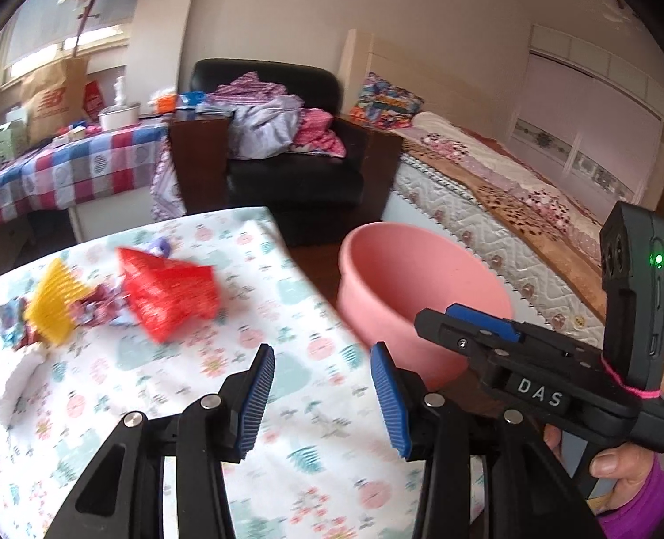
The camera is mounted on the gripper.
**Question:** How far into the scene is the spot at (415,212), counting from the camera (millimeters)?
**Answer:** 1126

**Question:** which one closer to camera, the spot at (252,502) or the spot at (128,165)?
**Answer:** spot at (252,502)

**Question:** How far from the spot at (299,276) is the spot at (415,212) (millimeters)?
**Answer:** 959

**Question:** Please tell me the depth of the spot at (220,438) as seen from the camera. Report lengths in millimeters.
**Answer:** 61

